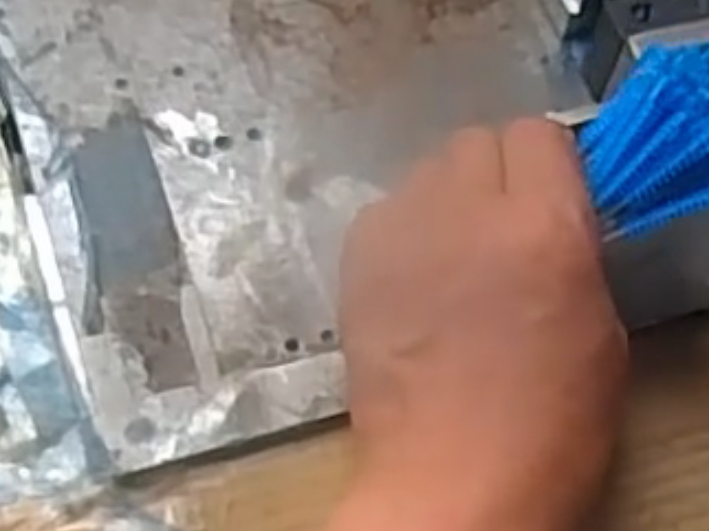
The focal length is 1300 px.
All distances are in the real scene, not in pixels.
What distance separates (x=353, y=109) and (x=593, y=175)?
11.2 centimetres

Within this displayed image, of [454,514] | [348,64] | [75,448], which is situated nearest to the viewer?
[454,514]

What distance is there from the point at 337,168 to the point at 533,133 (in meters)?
0.086

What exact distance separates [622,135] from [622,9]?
0.267 ft

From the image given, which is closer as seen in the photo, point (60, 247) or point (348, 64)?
point (60, 247)

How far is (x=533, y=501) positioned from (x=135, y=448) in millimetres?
125

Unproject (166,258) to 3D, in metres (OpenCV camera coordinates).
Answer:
(-0.063, -0.002, 0.433)

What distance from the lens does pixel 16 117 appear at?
458 mm

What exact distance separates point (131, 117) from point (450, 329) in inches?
6.25

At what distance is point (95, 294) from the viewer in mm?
423

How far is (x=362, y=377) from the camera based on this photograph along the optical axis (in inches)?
15.08

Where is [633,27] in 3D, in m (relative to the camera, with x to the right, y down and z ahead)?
(0.095, -0.081, 0.450)

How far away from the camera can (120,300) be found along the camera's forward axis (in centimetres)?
42.3

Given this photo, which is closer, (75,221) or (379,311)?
(379,311)

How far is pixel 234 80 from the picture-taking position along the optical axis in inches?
18.62

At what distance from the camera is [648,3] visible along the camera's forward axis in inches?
17.97

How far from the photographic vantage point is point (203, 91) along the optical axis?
0.469 m

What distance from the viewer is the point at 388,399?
372 mm

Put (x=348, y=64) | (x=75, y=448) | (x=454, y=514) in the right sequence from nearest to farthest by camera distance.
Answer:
(x=454, y=514), (x=75, y=448), (x=348, y=64)

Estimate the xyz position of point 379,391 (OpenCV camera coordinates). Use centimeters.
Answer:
(0.7, 3.6, 37.4)

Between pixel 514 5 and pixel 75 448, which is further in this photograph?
pixel 514 5

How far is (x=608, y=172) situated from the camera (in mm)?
389

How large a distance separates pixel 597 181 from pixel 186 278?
137 millimetres
